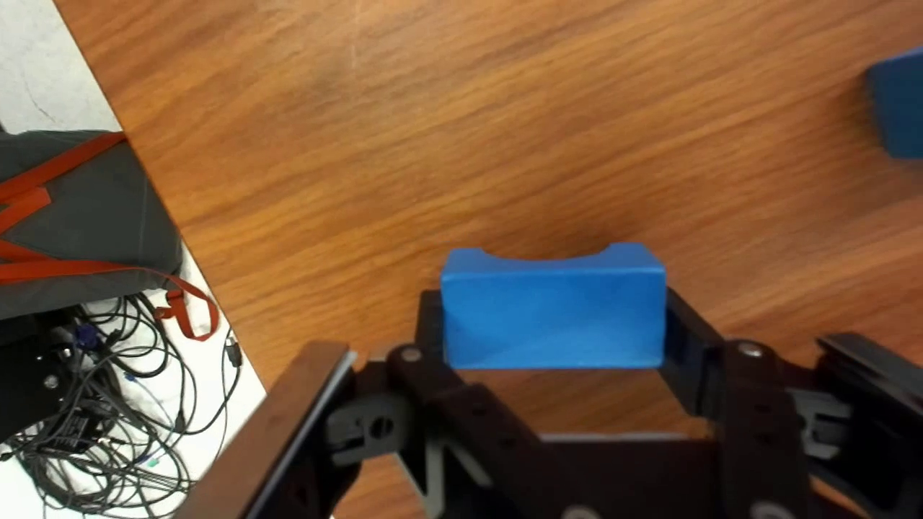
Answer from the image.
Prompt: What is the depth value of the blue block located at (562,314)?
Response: 5.9 inches.

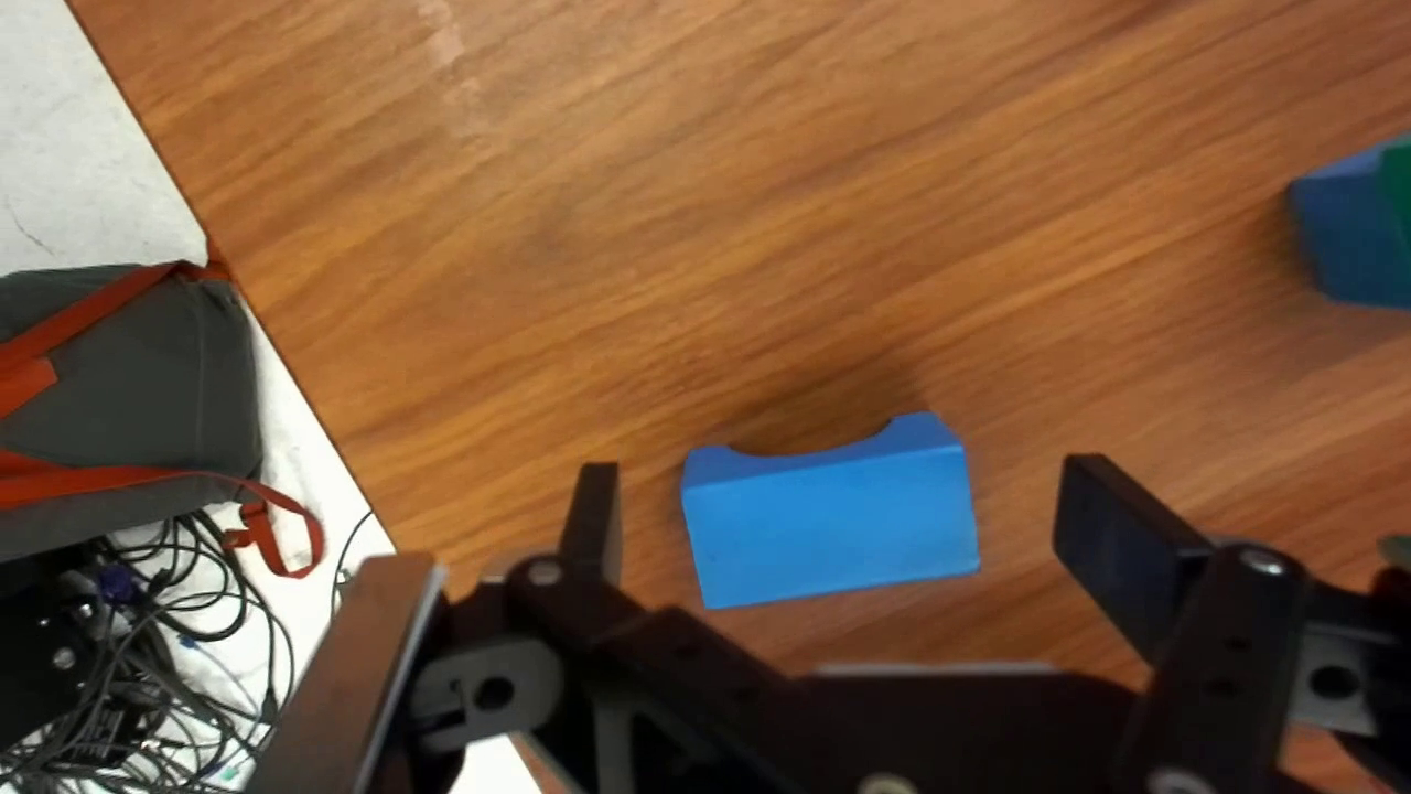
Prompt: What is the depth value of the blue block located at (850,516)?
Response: 7.1 inches.

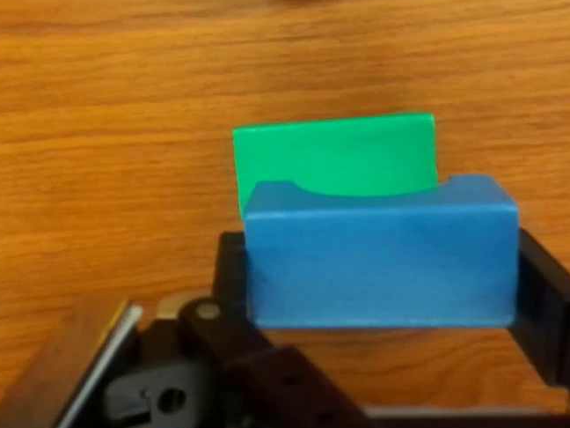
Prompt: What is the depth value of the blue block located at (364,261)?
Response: 5.9 inches.

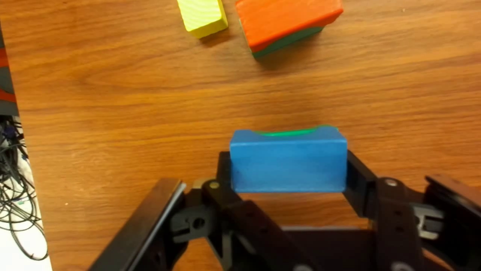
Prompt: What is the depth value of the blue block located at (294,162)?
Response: 5.9 inches.

